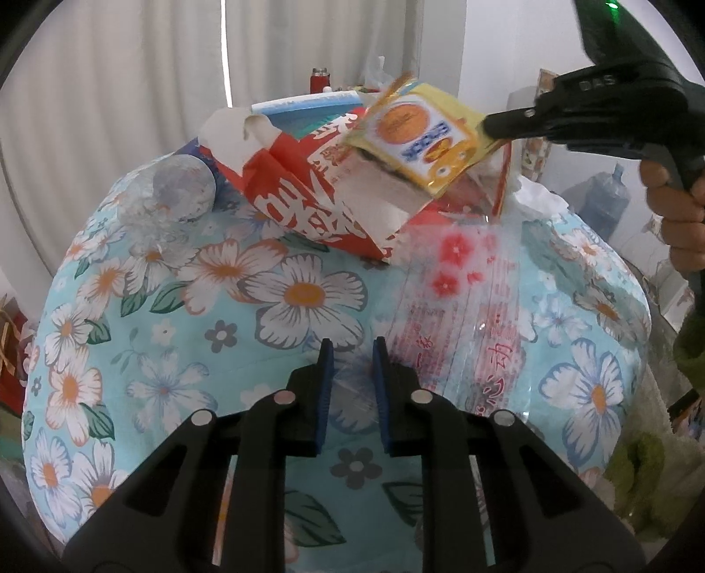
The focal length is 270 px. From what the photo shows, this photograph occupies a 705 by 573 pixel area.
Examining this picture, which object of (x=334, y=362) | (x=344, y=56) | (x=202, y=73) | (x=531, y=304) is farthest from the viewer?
(x=344, y=56)

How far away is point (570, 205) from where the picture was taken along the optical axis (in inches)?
47.83

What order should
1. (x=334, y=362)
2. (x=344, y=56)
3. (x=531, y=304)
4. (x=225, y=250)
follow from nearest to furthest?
(x=334, y=362)
(x=531, y=304)
(x=225, y=250)
(x=344, y=56)

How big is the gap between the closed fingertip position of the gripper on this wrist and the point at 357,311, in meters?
0.02

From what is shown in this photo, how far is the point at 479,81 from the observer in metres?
1.05

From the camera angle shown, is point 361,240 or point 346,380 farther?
point 361,240

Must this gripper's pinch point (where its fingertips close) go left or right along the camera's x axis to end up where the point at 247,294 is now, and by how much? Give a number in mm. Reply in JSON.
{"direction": "left", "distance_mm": 61}

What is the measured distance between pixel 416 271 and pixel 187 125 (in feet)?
3.75

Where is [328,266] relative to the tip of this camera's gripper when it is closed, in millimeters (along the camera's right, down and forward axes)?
(-15, -45, 37)

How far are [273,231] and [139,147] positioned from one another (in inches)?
44.44

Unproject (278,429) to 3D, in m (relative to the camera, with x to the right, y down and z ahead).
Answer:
(-0.021, 0.042, 0.067)

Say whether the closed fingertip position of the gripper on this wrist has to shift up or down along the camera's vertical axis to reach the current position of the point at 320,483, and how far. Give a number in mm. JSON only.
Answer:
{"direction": "down", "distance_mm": 44}

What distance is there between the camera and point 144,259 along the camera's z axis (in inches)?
6.69

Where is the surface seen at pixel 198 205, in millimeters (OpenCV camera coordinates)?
(-137, -67, 206)

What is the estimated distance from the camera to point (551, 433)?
8.9cm

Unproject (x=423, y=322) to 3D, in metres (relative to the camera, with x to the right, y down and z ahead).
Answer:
(0.036, 0.021, 0.135)

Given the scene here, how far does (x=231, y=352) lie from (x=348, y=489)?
8.4cm

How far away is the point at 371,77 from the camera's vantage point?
1100mm

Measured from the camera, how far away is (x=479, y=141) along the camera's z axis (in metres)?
0.16

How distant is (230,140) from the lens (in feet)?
0.38

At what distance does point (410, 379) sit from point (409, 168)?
146 millimetres

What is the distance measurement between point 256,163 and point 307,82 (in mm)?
1246

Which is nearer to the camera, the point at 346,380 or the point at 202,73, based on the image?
the point at 346,380

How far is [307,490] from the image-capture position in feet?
0.27

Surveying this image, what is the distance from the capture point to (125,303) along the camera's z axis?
0.14 meters

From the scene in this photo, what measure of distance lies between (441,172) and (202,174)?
18.8cm

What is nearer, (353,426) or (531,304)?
(353,426)
